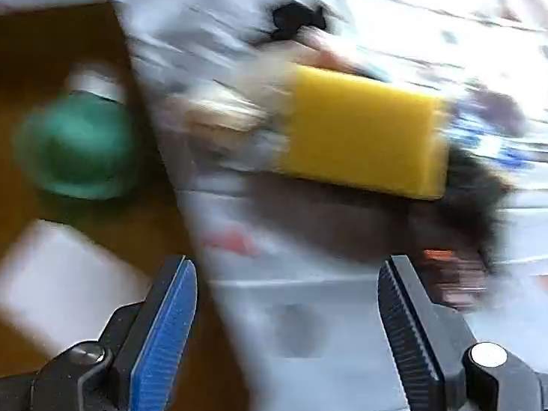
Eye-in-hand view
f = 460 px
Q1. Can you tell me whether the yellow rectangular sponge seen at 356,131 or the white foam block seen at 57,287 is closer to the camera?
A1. The white foam block

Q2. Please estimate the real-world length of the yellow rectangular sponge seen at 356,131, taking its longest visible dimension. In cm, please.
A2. Approx. 10.5 centimeters

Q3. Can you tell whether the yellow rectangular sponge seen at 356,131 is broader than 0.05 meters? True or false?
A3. True

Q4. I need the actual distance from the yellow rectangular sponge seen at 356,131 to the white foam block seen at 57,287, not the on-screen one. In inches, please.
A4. Approx. 7.7 inches

